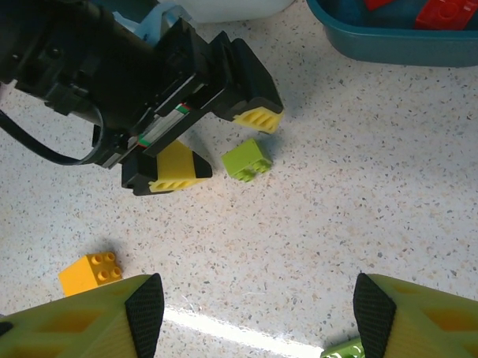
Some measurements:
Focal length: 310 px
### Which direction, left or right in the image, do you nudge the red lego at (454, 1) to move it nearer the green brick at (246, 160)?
left

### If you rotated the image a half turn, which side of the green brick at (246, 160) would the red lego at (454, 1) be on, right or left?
left

